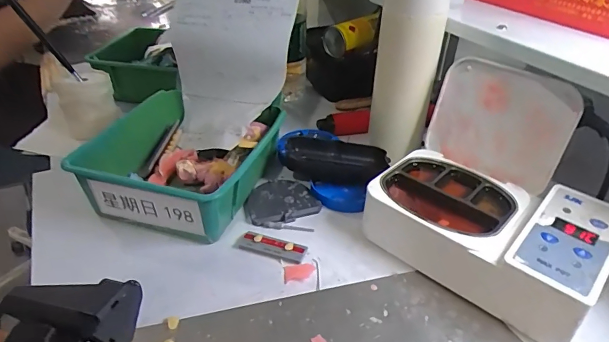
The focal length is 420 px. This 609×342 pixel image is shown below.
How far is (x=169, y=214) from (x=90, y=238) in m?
0.109

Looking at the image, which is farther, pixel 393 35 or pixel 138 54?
pixel 138 54

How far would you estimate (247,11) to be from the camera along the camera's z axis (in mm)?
452

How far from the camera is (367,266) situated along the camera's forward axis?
376 millimetres

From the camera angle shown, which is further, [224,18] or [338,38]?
[338,38]

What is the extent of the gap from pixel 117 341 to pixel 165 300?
0.327 feet

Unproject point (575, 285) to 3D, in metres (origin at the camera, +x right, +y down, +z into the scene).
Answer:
(0.184, 0.078, 0.287)

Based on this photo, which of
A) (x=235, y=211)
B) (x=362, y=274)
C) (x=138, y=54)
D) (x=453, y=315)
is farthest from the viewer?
(x=138, y=54)

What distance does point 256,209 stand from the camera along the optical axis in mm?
429

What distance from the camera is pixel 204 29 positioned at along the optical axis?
462 mm

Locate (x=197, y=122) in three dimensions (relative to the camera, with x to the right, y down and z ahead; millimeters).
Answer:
(-127, -57, 500)

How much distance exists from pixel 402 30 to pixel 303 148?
16.3 centimetres

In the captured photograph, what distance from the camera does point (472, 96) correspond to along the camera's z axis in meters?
0.425

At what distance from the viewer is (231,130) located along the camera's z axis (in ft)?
1.412

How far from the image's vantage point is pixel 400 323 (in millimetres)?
327

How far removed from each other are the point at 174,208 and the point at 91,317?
5.80 inches

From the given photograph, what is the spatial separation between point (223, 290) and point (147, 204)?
0.104m

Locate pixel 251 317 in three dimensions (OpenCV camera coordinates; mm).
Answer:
(-41, 114, 327)

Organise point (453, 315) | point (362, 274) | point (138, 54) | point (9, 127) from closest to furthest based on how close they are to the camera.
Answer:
point (453, 315)
point (362, 274)
point (138, 54)
point (9, 127)

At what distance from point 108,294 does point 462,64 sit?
0.369m

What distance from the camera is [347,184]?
1.515 feet

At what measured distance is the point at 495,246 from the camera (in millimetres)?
326
